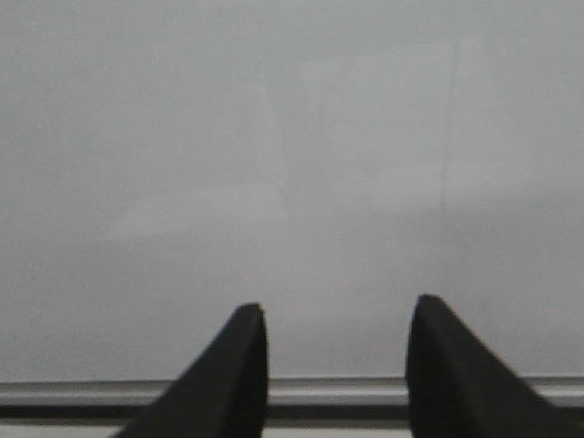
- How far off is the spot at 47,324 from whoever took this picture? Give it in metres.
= 0.418
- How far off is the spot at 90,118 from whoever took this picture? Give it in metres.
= 0.322
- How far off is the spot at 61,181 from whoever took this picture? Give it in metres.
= 0.349
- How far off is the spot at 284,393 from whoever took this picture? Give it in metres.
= 0.388
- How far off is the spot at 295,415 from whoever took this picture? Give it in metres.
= 0.414
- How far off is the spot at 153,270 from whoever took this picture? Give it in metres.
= 0.367
